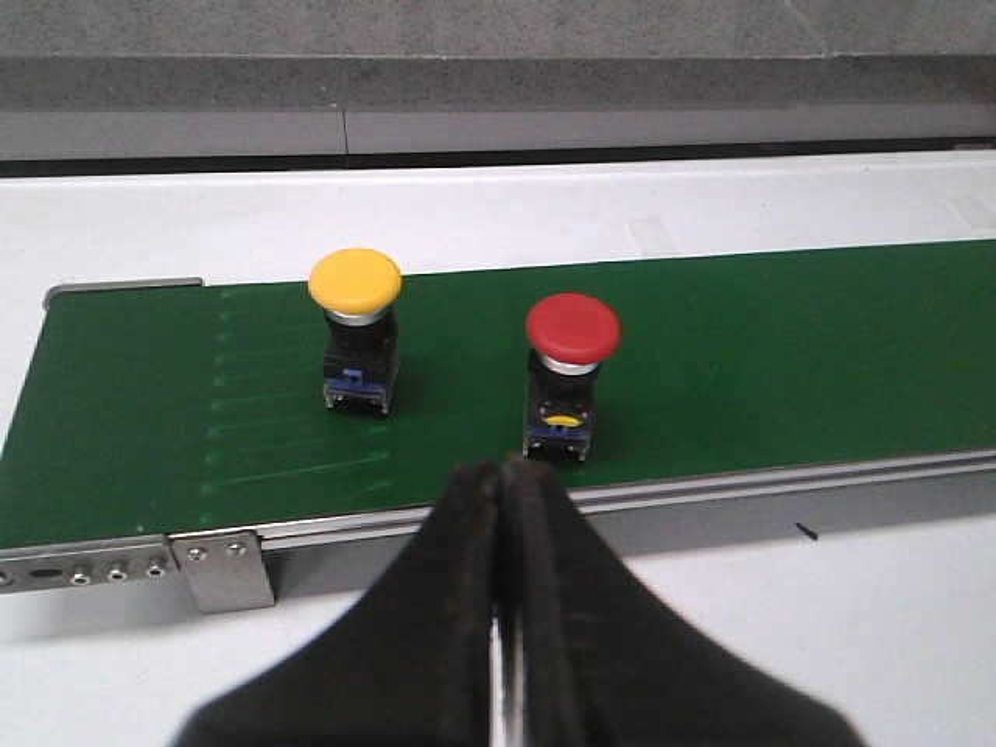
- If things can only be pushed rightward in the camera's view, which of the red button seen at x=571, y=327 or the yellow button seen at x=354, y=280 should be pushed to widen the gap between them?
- The red button.
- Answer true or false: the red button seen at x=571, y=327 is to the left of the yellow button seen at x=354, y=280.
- False.
